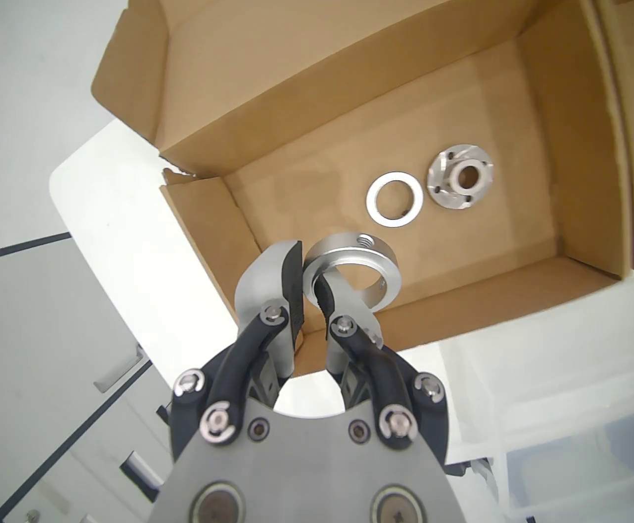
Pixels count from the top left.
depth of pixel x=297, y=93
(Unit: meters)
0.172
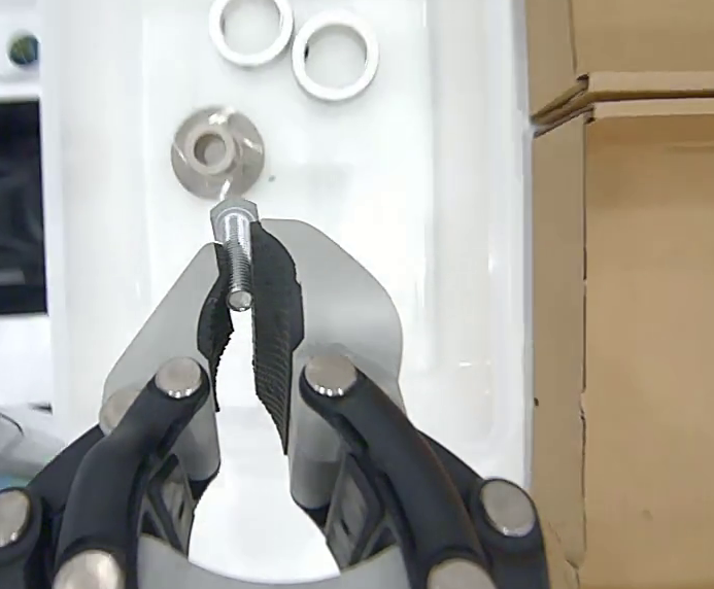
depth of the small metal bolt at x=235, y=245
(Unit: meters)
0.127
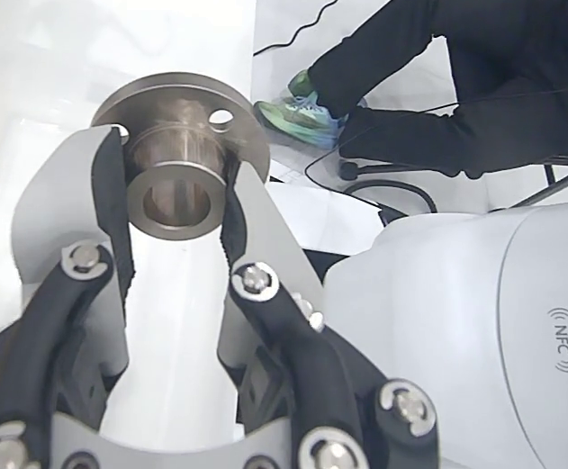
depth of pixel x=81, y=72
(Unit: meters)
0.346
